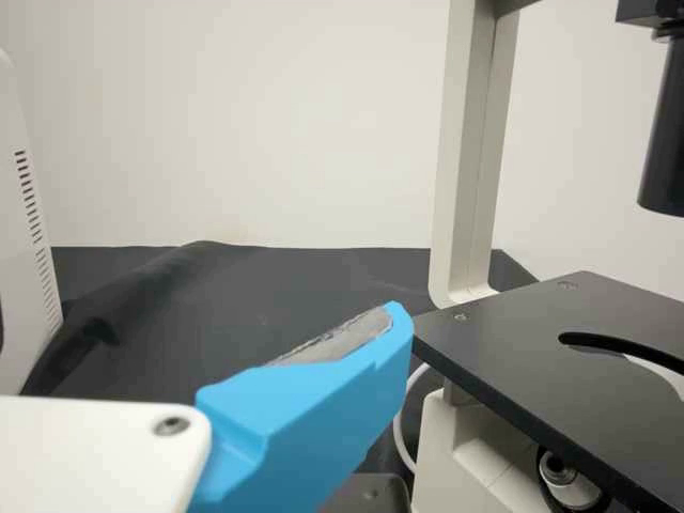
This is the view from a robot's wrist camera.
**Question:** Say the depth of point (490, 324). No need to be exact.
**Answer:** 0.32 m

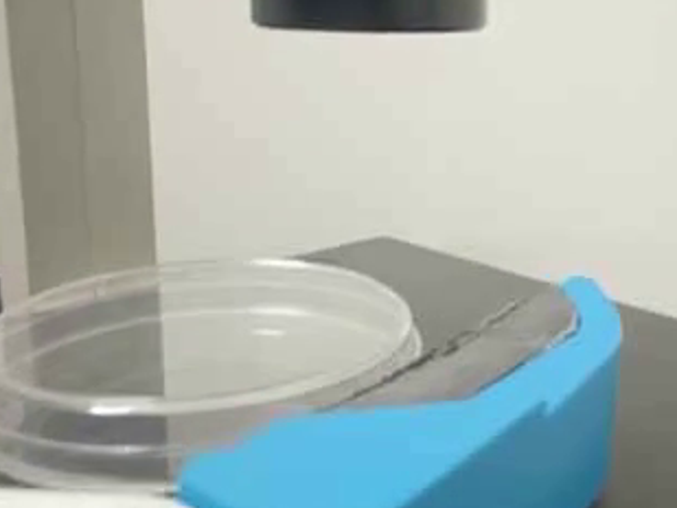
**Question:** Say the depth of point (27, 134). No need to be exact.
**Answer:** 0.29 m

